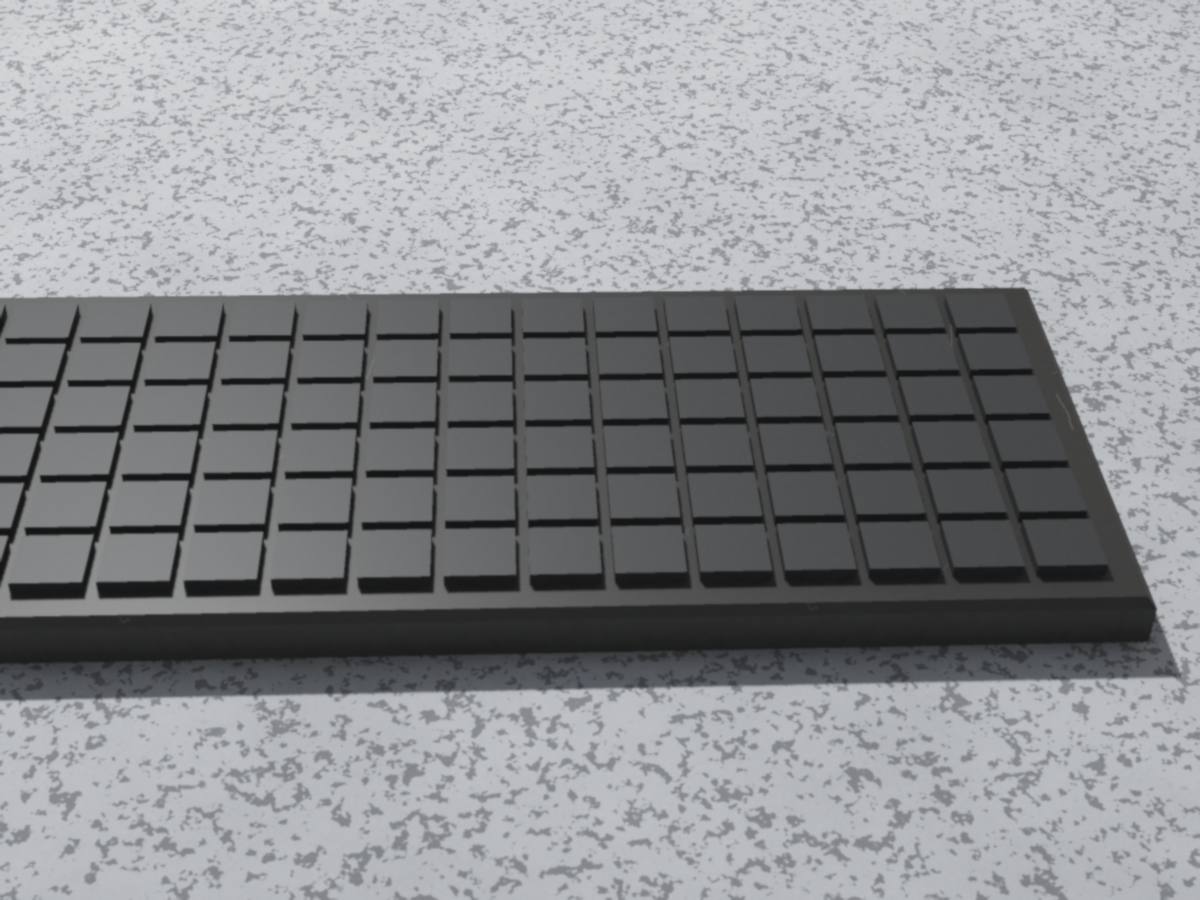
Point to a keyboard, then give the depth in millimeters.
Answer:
[547, 476], 455 millimeters

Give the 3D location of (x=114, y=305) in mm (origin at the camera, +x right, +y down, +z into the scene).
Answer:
(-128, -38, 508)

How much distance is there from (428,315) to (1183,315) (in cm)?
21.3

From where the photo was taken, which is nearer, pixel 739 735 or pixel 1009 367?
pixel 739 735

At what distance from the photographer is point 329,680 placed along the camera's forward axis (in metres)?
0.424

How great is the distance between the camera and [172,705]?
417mm

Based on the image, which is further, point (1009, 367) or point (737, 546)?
point (1009, 367)

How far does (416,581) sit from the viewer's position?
42.7cm

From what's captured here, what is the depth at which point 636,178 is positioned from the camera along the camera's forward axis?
600 mm

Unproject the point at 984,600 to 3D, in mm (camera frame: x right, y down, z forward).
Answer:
(85, 33, 428)

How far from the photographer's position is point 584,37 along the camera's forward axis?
67.8cm

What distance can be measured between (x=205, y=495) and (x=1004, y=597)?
0.602 feet

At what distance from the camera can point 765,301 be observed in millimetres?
516

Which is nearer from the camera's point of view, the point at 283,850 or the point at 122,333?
the point at 283,850

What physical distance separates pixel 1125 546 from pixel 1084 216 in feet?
0.570

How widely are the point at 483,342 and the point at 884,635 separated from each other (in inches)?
5.30

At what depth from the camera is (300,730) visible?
0.412 metres

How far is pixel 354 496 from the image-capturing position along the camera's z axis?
45.2 cm
